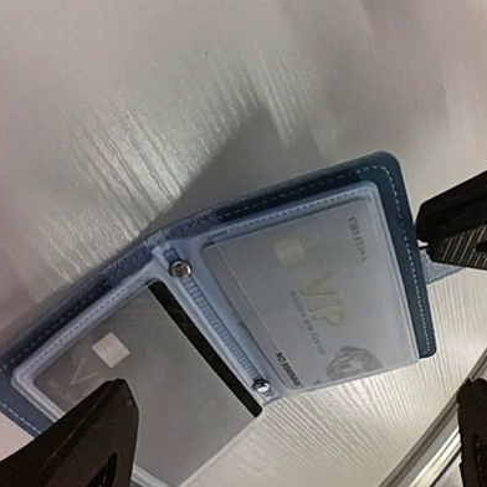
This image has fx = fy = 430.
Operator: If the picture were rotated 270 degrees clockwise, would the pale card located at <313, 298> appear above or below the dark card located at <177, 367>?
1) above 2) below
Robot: 1
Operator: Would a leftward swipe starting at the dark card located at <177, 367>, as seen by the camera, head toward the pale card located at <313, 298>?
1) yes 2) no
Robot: 2
